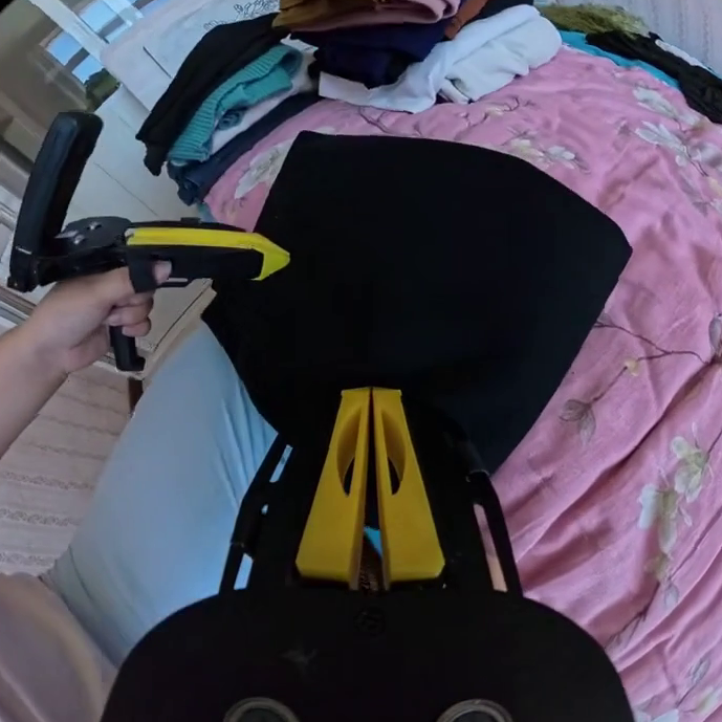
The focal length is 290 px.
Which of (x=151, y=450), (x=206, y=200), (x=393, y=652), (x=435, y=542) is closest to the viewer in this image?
(x=393, y=652)

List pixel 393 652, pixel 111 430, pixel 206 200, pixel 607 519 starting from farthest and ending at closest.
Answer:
pixel 111 430 > pixel 206 200 > pixel 607 519 > pixel 393 652

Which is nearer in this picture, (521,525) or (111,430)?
(521,525)

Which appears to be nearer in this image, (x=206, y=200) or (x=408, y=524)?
(x=408, y=524)

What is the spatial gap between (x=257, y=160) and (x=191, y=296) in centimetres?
97.7

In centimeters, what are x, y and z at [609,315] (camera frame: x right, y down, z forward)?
(14.2, -3.0, 13.2)

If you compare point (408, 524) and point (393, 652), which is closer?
point (393, 652)

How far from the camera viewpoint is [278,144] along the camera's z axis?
0.350 m

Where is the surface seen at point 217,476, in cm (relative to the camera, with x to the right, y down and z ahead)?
(-11.4, 8.8, 20.4)

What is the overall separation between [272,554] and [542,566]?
132mm

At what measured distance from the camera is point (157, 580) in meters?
0.142

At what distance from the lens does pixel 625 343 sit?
4.85 inches

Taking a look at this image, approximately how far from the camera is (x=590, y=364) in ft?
0.419

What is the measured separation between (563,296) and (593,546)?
127 mm

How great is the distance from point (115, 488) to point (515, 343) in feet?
0.957

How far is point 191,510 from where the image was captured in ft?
0.594

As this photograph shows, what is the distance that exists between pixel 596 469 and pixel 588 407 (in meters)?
0.032

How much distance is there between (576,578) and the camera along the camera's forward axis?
0.093 m

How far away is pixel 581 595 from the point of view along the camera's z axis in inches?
3.51

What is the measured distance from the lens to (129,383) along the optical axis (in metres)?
1.095

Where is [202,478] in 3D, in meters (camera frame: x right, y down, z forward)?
(-0.124, 0.087, 0.197)

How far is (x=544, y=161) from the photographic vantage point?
0.184m

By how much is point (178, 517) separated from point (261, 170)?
1.316 ft
